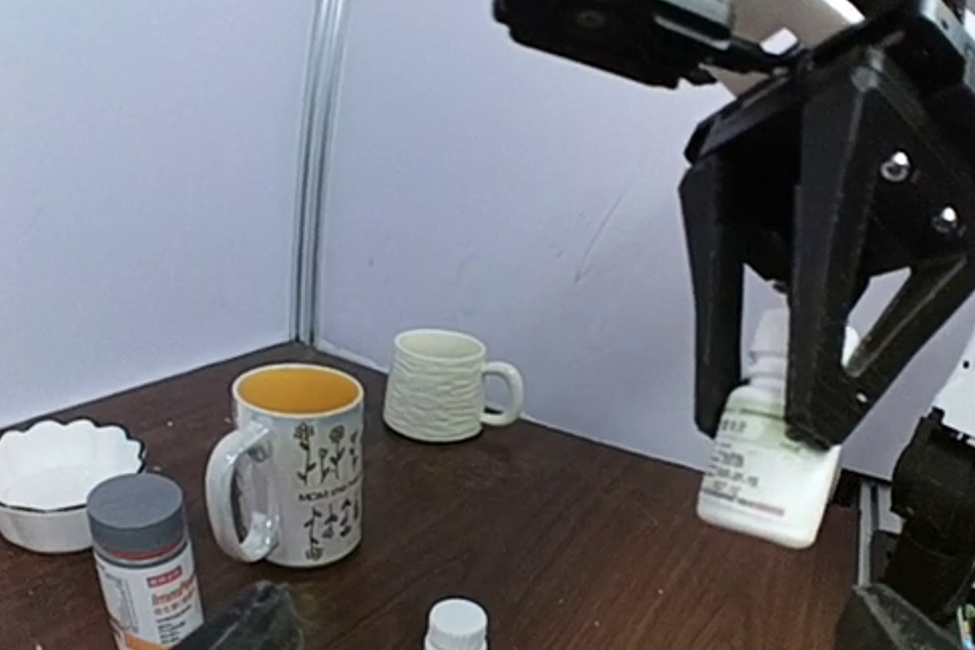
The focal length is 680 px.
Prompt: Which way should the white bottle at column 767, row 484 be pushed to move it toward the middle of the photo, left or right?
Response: Left.

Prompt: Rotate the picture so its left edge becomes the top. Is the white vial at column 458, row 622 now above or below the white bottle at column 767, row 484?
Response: Above.

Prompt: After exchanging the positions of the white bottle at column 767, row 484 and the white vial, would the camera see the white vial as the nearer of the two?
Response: Yes.

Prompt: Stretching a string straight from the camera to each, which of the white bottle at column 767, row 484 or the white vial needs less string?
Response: The white bottle.

